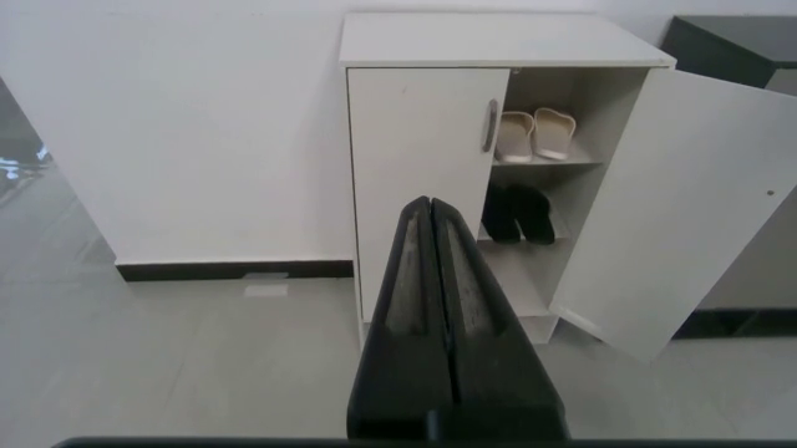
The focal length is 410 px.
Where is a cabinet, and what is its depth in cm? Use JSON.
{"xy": [499, 36], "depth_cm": 63.8}
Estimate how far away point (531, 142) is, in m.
0.751
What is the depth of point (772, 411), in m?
0.900
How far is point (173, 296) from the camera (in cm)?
109.7
